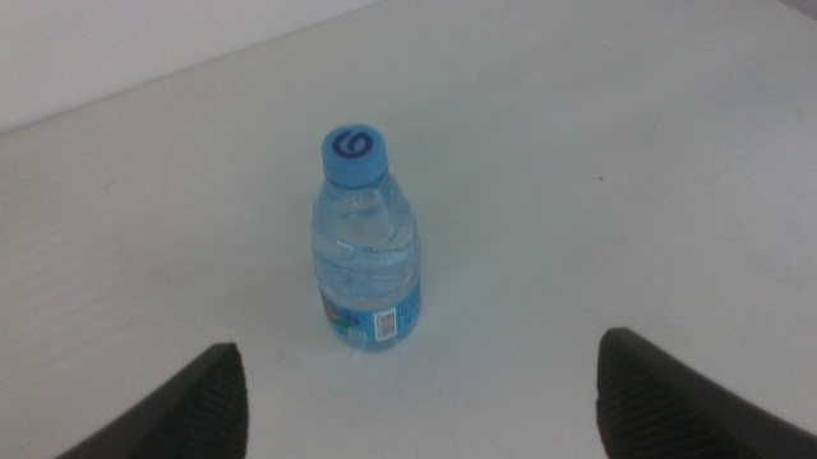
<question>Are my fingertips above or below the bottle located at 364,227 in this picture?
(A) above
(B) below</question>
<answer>B</answer>
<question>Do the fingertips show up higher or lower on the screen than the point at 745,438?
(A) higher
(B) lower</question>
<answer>A</answer>
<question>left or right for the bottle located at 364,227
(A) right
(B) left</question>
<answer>B</answer>
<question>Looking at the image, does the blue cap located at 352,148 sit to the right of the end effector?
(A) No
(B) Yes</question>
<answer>A</answer>
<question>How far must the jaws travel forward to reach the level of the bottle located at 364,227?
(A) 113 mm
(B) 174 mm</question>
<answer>B</answer>
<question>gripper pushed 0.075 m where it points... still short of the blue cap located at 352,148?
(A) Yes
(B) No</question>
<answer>A</answer>
